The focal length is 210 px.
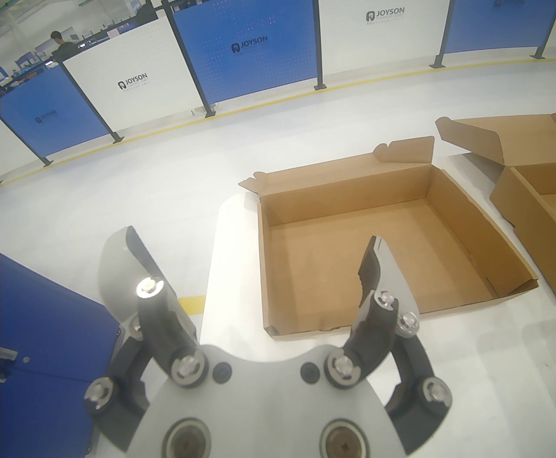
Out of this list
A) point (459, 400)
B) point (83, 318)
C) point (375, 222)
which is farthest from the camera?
point (83, 318)

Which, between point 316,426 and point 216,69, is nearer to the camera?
point 316,426

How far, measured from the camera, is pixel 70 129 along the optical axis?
9.828 feet

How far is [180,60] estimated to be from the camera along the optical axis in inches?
95.97

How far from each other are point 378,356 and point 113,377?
9.1 cm

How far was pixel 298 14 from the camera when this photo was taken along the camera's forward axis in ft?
6.838

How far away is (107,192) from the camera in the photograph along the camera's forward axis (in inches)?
85.59

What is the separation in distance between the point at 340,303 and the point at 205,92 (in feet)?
10.797

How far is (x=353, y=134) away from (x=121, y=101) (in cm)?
312.8

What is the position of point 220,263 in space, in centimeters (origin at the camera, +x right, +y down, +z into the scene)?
(-8.9, 6.4, 39.0)

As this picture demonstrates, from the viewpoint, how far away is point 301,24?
2168 mm

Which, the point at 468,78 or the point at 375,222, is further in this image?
the point at 468,78

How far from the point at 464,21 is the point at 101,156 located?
4965 millimetres

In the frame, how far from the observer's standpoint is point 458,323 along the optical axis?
9.95 inches

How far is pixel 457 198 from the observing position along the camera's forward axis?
30.9cm

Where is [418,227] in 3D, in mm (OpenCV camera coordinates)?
(259, -4, 350)

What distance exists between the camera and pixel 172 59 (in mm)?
2415

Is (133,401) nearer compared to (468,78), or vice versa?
(133,401)

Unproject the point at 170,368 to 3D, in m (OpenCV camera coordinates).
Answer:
(-0.031, 0.044, 0.063)

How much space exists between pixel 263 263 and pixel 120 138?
3.950 meters

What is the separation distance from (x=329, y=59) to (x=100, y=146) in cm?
357.0

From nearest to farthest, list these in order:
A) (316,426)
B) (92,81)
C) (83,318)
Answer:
(316,426)
(83,318)
(92,81)

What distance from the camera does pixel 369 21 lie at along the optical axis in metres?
2.138
